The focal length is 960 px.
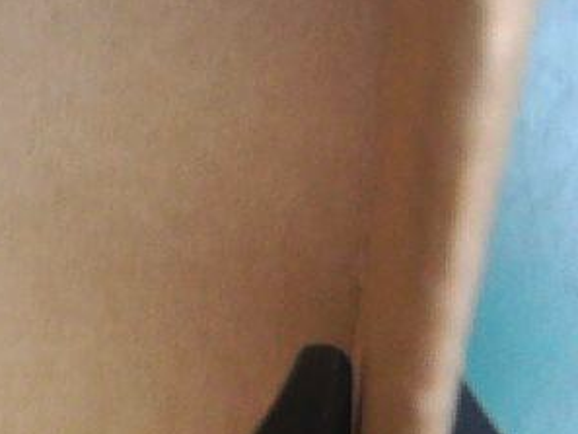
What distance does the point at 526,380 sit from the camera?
0.20 meters

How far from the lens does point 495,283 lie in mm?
200

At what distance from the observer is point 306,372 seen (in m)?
0.11

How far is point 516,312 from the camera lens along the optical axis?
0.20 meters

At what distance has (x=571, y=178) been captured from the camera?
19.7 centimetres

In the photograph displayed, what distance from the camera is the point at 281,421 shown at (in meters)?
0.10

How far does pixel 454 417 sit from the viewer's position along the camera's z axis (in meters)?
0.10

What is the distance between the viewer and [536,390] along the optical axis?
0.20m
